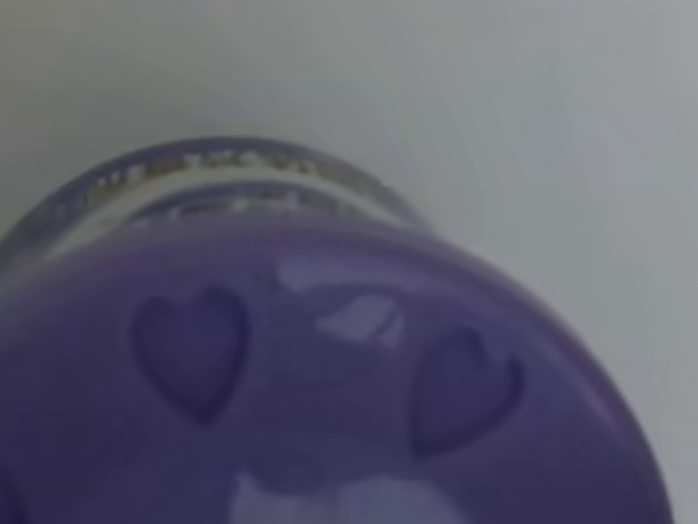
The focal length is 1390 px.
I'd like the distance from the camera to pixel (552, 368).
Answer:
approx. 0.107 metres
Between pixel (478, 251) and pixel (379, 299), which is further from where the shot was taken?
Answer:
pixel (478, 251)
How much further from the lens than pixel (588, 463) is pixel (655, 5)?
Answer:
approx. 0.047 metres
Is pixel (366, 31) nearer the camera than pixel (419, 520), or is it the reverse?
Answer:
pixel (419, 520)
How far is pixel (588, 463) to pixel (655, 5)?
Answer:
approx. 0.066 metres
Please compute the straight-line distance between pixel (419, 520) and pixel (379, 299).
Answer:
approx. 0.019 metres
